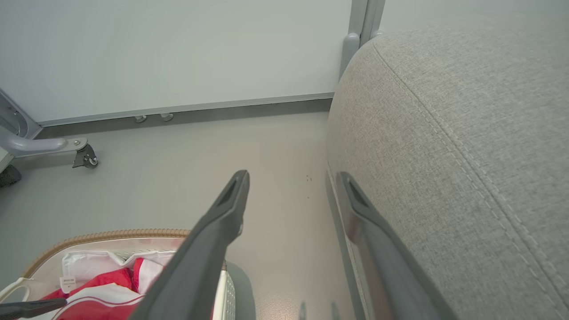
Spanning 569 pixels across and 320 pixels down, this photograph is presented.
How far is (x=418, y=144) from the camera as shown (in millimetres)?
175

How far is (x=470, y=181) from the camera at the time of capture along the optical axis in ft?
0.45

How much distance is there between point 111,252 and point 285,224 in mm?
300

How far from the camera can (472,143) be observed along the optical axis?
5.79 inches

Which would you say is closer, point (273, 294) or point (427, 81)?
point (427, 81)

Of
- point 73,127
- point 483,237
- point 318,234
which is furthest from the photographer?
point 73,127

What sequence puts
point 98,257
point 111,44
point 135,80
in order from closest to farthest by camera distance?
point 98,257
point 111,44
point 135,80

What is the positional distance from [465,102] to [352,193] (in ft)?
0.48

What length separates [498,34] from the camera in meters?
0.21

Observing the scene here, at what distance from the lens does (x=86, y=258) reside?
315 millimetres

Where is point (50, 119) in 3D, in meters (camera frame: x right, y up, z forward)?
(-0.704, 0.121, 0.617)

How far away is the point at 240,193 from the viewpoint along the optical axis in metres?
0.09

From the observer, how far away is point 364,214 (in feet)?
0.26

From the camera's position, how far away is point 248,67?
0.56m

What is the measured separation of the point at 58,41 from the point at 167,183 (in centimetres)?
41.1

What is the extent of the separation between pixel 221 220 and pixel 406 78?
0.22 m

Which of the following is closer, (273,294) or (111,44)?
(273,294)

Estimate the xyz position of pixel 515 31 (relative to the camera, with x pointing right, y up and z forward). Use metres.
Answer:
(0.233, 0.129, 0.204)

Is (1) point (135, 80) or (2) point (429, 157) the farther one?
(1) point (135, 80)

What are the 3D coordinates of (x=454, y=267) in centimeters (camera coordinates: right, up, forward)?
(10.6, -6.7, 13.2)

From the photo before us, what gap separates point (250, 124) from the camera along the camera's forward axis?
0.67 metres

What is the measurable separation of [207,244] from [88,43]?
664 millimetres

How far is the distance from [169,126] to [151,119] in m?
0.09
